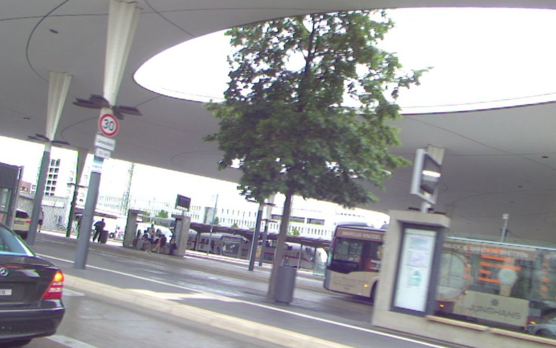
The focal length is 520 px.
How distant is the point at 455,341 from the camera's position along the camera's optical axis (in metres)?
9.98

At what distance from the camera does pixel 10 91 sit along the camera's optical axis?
27375mm

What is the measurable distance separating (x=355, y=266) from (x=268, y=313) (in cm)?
988

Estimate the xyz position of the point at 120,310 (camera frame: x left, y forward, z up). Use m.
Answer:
(2.84, 9.40, -2.38)

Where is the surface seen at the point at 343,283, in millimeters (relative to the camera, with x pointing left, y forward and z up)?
(-2576, 19919, -4084)

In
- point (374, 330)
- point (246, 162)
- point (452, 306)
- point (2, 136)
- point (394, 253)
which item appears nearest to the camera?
point (374, 330)

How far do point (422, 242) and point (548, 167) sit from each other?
14702 mm

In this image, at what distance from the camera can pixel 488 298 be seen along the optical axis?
54.9ft

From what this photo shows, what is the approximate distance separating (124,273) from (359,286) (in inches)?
347

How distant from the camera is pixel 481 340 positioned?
9.71 metres

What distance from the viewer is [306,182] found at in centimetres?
1334

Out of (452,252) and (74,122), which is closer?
(452,252)

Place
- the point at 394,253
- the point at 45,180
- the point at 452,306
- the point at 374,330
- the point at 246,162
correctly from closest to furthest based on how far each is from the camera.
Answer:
the point at 374,330 → the point at 394,253 → the point at 246,162 → the point at 452,306 → the point at 45,180

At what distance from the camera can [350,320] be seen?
39.2 ft

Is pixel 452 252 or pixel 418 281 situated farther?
pixel 452 252

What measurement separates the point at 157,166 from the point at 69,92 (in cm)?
1805

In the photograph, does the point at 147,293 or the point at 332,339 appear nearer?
the point at 332,339

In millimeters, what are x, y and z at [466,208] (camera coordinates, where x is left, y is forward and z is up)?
(-13654, 37255, -2399)

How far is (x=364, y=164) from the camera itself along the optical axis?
1432cm

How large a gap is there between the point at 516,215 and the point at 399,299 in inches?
1138

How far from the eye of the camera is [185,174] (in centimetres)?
4488

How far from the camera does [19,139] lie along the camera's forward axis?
1678 inches

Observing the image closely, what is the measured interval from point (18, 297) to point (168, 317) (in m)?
4.73
